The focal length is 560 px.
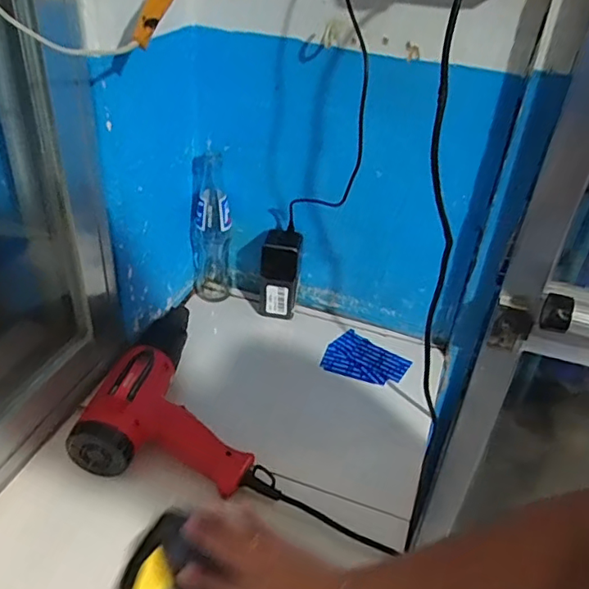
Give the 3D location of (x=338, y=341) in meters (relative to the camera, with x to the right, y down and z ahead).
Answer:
(0.065, 0.069, 0.824)

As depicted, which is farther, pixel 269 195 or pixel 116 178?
pixel 269 195

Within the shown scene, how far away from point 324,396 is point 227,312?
0.661 ft

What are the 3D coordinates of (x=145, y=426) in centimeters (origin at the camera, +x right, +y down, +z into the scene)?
(-16.1, 14.3, 60.6)

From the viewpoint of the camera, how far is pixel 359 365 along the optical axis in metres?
0.779

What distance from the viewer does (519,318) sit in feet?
2.248

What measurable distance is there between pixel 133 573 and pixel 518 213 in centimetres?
57.8

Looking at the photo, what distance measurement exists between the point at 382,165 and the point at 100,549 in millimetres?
538

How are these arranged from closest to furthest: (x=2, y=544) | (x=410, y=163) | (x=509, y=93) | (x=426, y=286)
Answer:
1. (x=2, y=544)
2. (x=509, y=93)
3. (x=410, y=163)
4. (x=426, y=286)

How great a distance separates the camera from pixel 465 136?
649 millimetres

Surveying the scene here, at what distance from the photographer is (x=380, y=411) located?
0.732 m

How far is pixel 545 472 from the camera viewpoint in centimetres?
177.4

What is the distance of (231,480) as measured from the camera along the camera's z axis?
595mm

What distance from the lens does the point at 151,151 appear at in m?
0.697

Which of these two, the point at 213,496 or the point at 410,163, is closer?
the point at 213,496

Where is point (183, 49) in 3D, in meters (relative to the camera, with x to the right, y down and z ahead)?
(-0.139, -0.306, 0.700)

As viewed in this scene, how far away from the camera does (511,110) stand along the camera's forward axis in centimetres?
63.5

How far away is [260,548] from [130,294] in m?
0.373

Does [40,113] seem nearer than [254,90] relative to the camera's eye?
Yes

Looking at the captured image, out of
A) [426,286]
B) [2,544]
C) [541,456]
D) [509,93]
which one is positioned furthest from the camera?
[541,456]

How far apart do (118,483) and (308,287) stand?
396 millimetres

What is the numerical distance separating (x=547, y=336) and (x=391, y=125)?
31.8cm

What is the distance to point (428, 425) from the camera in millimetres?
710
